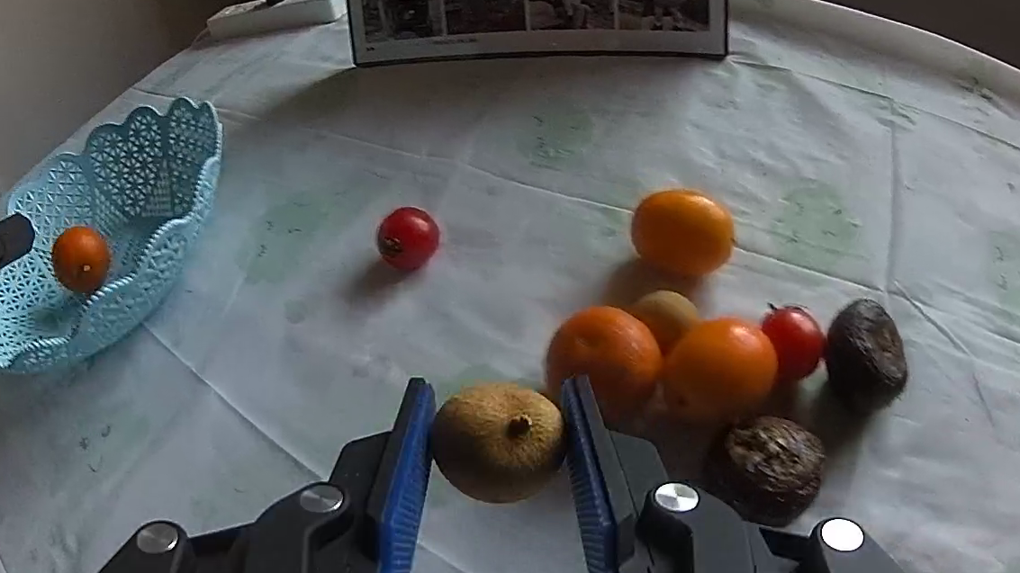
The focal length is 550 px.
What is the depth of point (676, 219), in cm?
21.2
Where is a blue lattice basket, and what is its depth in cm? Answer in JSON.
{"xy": [140, 181], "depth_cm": 32.3}
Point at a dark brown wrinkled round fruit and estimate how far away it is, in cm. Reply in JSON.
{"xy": [765, 465], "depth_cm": 14.1}
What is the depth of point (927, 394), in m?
0.163
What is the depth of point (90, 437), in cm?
20.0
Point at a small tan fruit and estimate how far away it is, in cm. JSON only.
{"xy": [495, 436], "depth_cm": 10.0}
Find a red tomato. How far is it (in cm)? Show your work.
Pixel: (405, 233)
Endpoints: (384, 261), (429, 215)
Span in the image = sqrt((429 - 384)**2 + (261 - 215)**2) = 64 px
Real span ~ 2.8 cm
Distance from the camera = focal length * real span / span in the image = 550 * 2.8 / 64 = 24.1 cm
